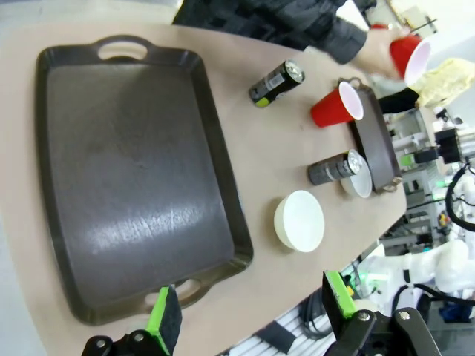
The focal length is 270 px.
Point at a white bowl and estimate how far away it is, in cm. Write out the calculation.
Pixel: (299, 222)
Opposite edges: (299, 190), (299, 250)
Apparent size = 250 - 190 = 60 px
Real size ≈ 11.2 cm
Distance = focal length × real size / apparent size = 270 × 11.2 / 60 = 50.4 cm
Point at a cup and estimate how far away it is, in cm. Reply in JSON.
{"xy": [342, 107], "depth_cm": 58.8}
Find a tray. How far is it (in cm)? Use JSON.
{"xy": [145, 215], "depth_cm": 36.9}
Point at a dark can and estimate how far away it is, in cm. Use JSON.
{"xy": [287, 76], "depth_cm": 45.6}
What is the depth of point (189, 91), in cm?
45.9
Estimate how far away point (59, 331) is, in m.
0.256
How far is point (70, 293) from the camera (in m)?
0.274
